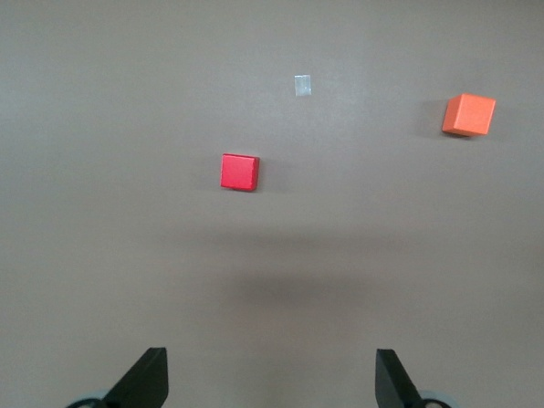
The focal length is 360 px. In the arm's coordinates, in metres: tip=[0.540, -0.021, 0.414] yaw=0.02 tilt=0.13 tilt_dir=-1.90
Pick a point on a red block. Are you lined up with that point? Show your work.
Red block: pixel (240, 169)
Where the gripper would land: (300, 207)
Gap right in the picture ~ -0.084 m
Gap up in the picture ~ 0.067 m
Picture right, in the arm's axes = (cos(yaw), sin(yaw)) = (cos(0.02), sin(0.02)) = (1.000, 0.020)
Picture up, in the arm's axes = (-sin(yaw), cos(yaw)) = (-0.020, 1.000)
Move = gap right * picture right + gap up * picture up = -0.084 * (1.000, 0.020) + 0.067 * (-0.020, 1.000) = (-0.085, 0.065) m
New position = tip + move = (0.540, -0.021) + (-0.085, 0.065) = (0.455, 0.044) m
Distance to move = sqrt((-0.085)**2 + 0.065**2) = 0.107 m
Lined up (within 0.02 m)? 0.107 >= 0.02, so no
